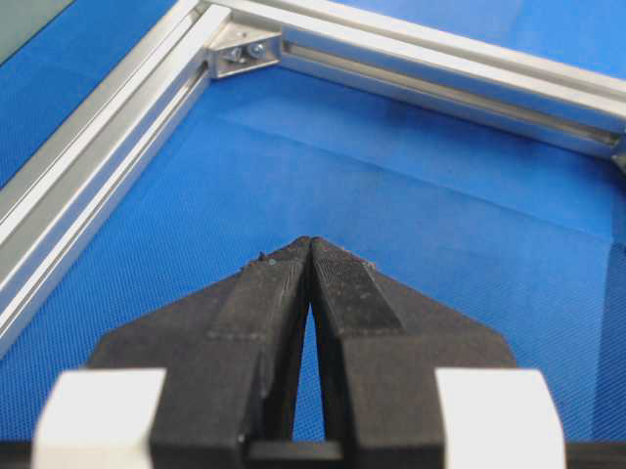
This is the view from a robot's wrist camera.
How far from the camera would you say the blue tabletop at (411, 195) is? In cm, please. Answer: 28.7 centimetres.
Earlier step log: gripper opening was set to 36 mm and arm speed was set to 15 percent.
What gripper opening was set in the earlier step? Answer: 36 mm
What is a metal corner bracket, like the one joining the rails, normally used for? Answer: It is used to hold two pieces of a frame firmly together at an angle.
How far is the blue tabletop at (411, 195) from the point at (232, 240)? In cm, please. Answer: 8.5 centimetres.
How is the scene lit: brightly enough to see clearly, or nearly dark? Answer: Brightly enough to see clearly
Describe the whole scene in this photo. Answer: A dark two-fingered gripper with pale patches points over an empty, textured blue surface. Silver metal rails run along the left side and the top, meeting at a corner bracket with bolts. More blue and a bit of greyish-green can be seen beyond the rails.
